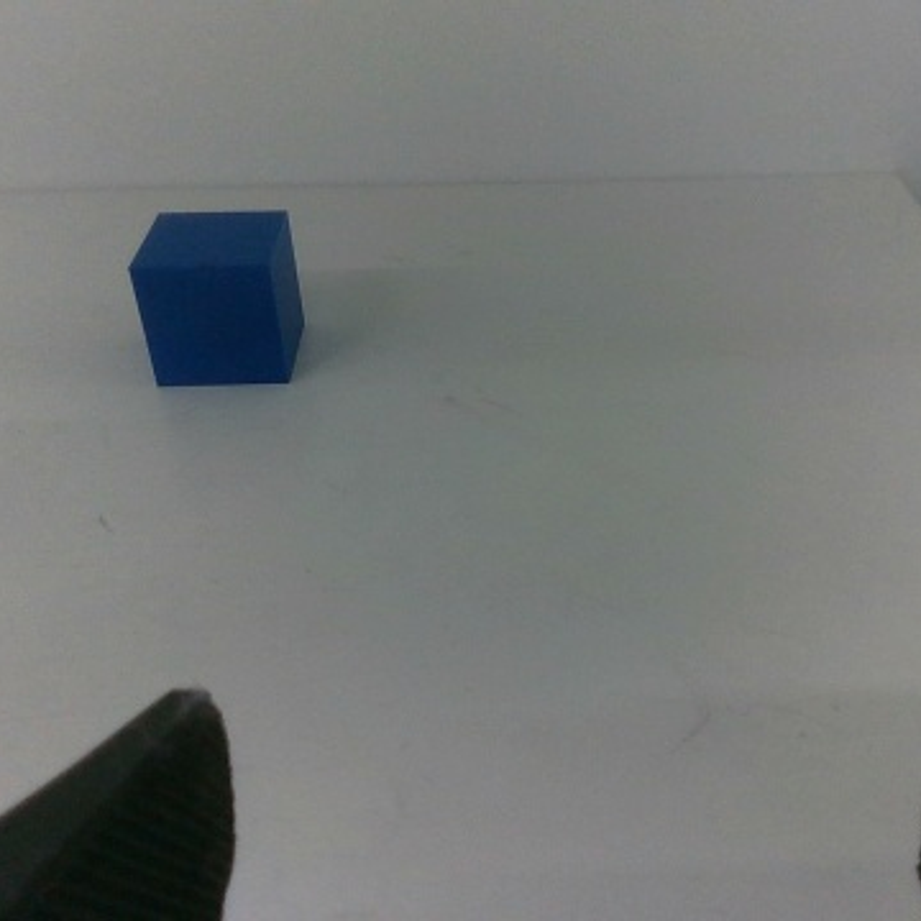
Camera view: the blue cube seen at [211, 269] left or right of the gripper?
That's left.
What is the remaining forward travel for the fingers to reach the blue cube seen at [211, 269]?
Roughly 12.7 inches ahead of the tips.
